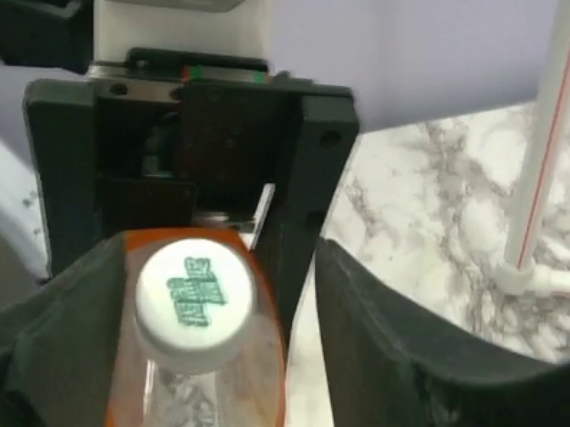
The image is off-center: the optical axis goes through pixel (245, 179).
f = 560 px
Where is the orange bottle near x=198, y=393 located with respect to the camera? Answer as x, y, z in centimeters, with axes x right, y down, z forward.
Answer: (-1.3, 6.2, 16.2)
